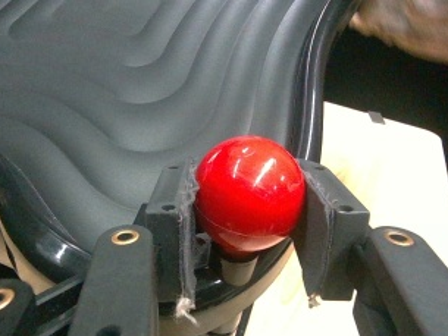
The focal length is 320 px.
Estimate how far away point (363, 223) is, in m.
0.077
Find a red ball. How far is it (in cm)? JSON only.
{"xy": [250, 195], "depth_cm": 8.4}
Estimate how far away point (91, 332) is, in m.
0.052
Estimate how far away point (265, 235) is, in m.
0.087
